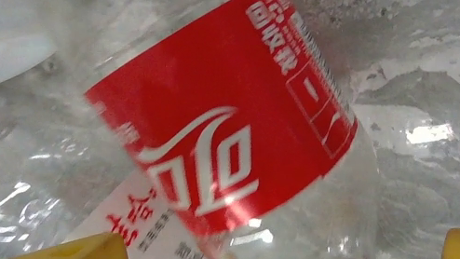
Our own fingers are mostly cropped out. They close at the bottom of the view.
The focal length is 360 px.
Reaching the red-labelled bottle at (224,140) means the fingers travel 1.3 cm left, 3.3 cm up and 0.1 cm back.
